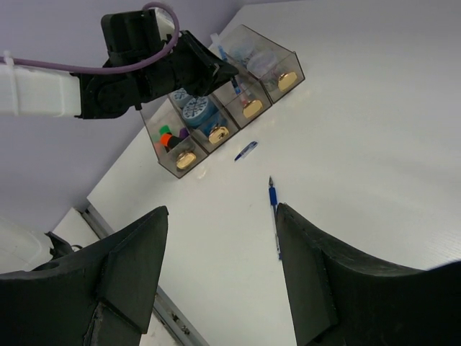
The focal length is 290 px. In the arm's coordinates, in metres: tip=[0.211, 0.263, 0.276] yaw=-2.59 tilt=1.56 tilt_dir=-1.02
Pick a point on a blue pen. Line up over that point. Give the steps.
Blue pen: at (252, 145)
Spot straight below the gripper: (335, 313)
Gap right in the picture ≈ -0.077 m
Gap up in the picture ≈ 0.288 m
Picture right, in the arm's axes = (cos(yaw), sin(yaw)) = (cos(-2.59), sin(-2.59)) = (-0.852, -0.524)
Picture up, in the arm's axes = (-sin(yaw), cos(yaw)) = (0.524, -0.852)
Move = gap right · picture right + gap up · picture up = -0.077 · (-0.852, -0.524) + 0.288 · (0.524, -0.852) = (0.217, -0.205) m
New position = tip + move = (0.211, 0.263) + (0.217, -0.205) = (0.428, 0.058) m
Length of the move = √(0.217² + (-0.205)²) = 0.299 m
Lined up already (within 0.02 m)? 0.299 ≥ 0.02, so no
